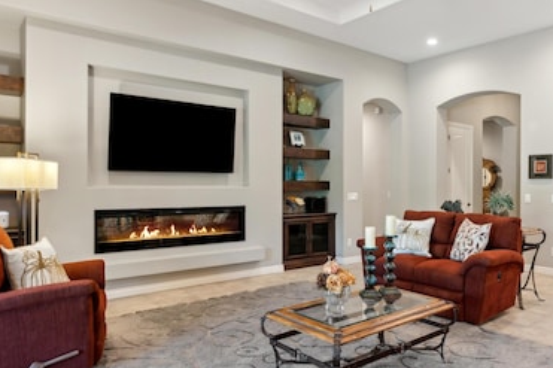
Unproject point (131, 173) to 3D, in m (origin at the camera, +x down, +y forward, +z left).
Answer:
(-0.12, 5.59, 1.64)

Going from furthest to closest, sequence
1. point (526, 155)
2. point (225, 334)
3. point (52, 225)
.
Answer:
point (526, 155) > point (52, 225) > point (225, 334)

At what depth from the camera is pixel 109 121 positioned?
540cm

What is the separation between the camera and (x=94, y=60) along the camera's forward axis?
522 centimetres

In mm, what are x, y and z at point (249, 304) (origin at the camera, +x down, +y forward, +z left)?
(1266, 4729, 246)

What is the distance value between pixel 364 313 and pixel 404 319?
0.87ft

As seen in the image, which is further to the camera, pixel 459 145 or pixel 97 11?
pixel 459 145

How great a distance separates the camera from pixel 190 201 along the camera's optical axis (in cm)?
579

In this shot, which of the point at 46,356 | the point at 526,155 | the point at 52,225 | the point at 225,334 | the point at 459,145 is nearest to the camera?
the point at 46,356

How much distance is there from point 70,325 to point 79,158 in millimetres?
2460

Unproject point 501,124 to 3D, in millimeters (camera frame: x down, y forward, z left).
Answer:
(-1248, 8463, -4677)

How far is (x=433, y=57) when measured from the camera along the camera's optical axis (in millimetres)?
7273

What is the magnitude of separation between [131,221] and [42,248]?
2.02m

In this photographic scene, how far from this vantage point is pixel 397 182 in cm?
770

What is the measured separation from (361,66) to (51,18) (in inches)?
168

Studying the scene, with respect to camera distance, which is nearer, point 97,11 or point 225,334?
point 225,334

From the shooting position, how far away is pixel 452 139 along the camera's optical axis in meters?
7.82

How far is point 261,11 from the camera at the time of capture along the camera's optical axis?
574 cm

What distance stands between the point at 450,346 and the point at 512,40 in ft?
16.3

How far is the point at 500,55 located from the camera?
6255 mm

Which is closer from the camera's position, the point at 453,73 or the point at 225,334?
the point at 225,334

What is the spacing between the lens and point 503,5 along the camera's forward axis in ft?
16.4

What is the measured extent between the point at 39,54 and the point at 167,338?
3.15 m
